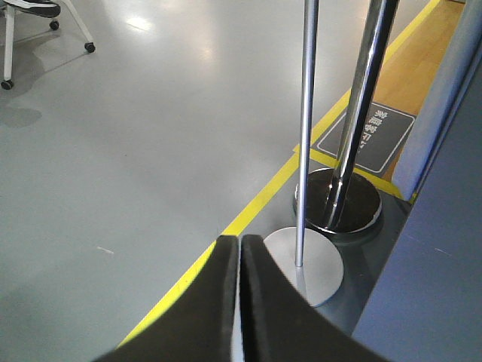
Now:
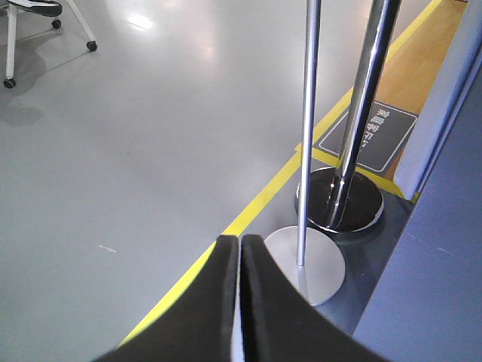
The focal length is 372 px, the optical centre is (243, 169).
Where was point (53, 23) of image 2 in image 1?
[51, 24]
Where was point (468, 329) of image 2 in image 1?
[466, 329]
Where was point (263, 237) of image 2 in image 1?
[263, 238]
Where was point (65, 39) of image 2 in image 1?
[63, 40]
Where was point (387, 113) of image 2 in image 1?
[385, 114]
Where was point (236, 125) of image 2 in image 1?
[234, 126]
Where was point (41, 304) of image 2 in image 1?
[39, 305]
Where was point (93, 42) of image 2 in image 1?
[91, 43]
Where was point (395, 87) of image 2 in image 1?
[392, 88]
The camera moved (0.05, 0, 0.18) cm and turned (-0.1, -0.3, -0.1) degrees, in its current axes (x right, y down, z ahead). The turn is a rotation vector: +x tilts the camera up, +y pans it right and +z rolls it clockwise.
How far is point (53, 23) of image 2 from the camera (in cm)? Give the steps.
Same point in image 1: (51, 24)
Lens distortion: small
With the camera's turn undone = (51, 24) rotated by (0.1, 0.3, 0.1) degrees = (54, 23)
Disparity in x = 54 - 53 = 1 px, too small to triangulate
Depth ≈ 259.5 cm
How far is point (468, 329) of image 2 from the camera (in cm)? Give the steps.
Same point in image 1: (466, 329)
Lens distortion: small
With the camera's turn undone = (466, 329) rotated by (0.1, 0.3, 0.1) degrees = (468, 329)
Disparity in x = 468 - 468 = 0 px, too small to triangulate
Depth ≈ 64.7 cm
